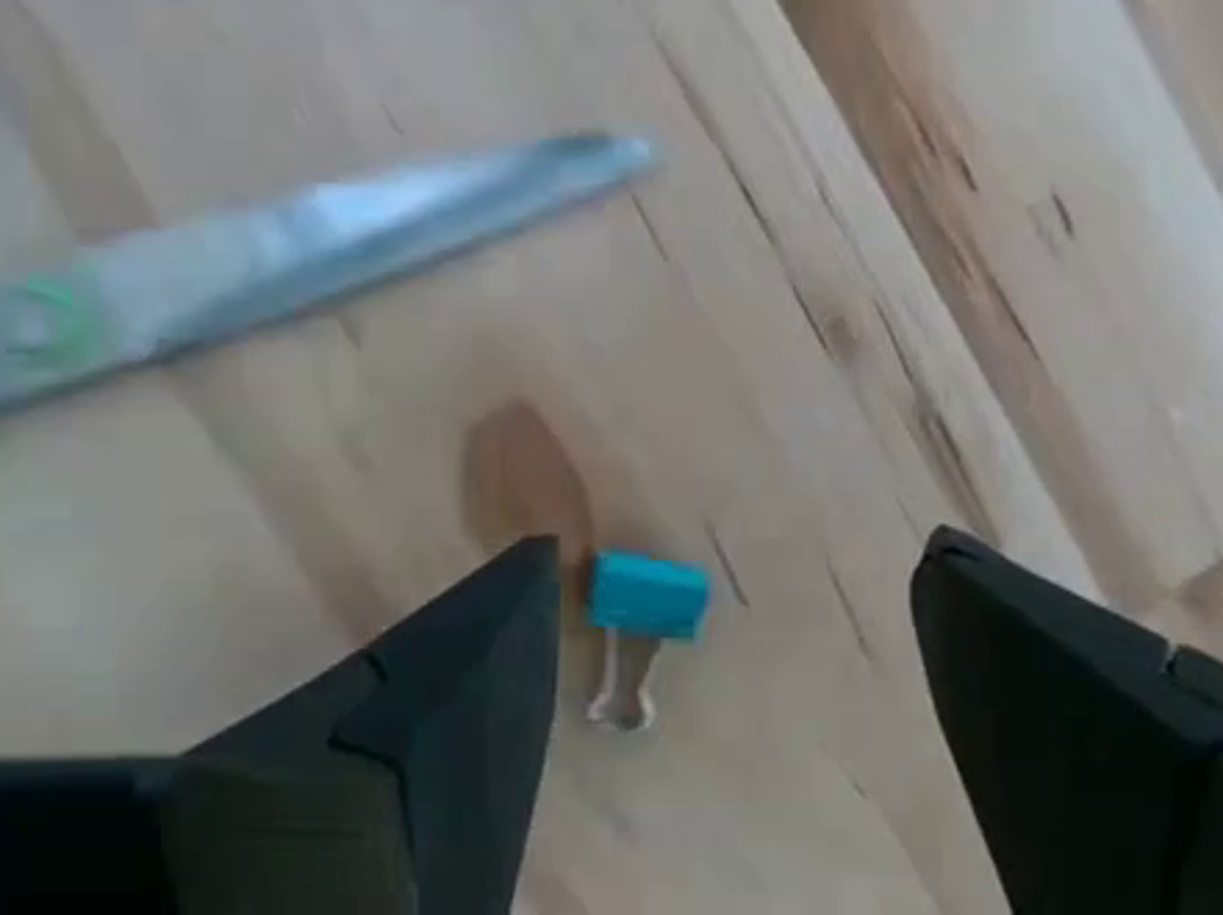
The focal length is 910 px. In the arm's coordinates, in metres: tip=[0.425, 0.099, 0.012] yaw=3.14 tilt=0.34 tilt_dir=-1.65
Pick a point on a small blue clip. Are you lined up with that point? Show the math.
Small blue clip: at (650, 597)
Spot straight below the gripper: (739, 548)
Offset right in the picture ≈ -0.012 m
Offset up in the picture ≈ -0.006 m
Picture right, in the arm's axes = (cos(yaw), sin(yaw)) = (cos(3.14), sin(3.14)) = (-1.000, 0.002)
Picture up, in the arm's axes = (-sin(yaw), cos(yaw)) = (-0.002, -1.000)
Move = offset right · picture right + offset up · picture up = -0.012 · (-1.000, 0.002) + (-0.006) · (-0.002, -1.000) = (0.012, 0.006) m
Goal = tip + move = (0.425, 0.099) + (0.012, 0.006) = (0.437, 0.105) m
Distance to move = √(0.012² + 0.006²) = 0.013 m
Lined up (within 0.02 m)? 0.013 < 0.02, so yes
